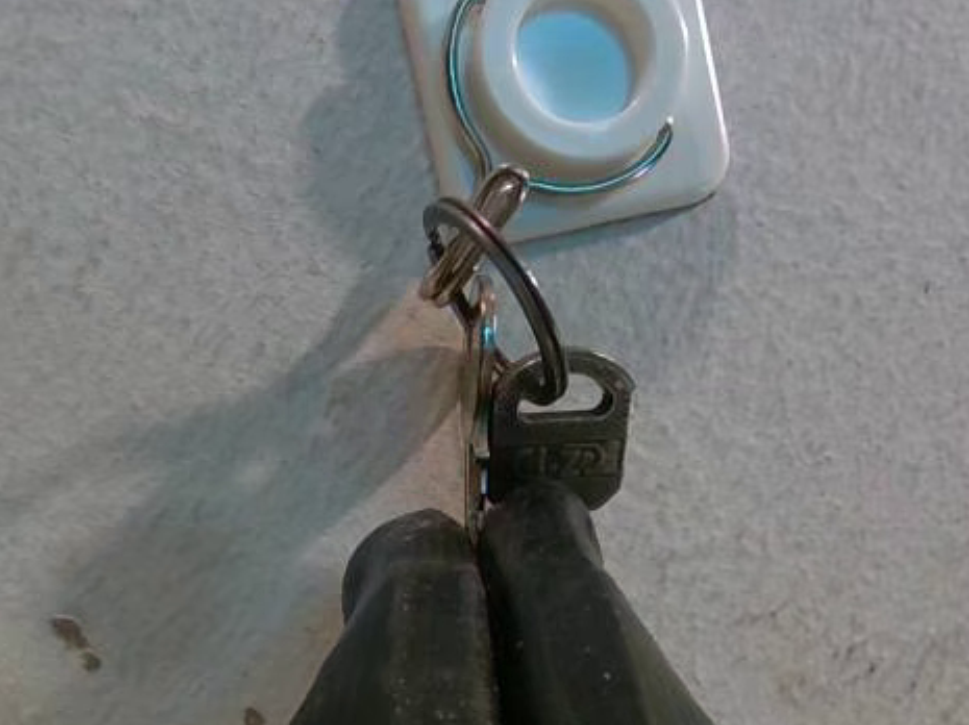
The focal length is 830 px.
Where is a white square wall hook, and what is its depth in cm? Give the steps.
Pixel: (582, 88)
Endpoints: (425, 124), (714, 72)
Size in pixels = sqrt((714 - 425)^2 + (124 - 72)^2) = 294 px
True size: about 4.4 cm
Depth = focal length * true size / size in pixels = 830 * 4.4 / 294 = 12.4 cm
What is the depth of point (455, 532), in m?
0.11
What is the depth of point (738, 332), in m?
0.13
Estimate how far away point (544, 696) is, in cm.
6.3
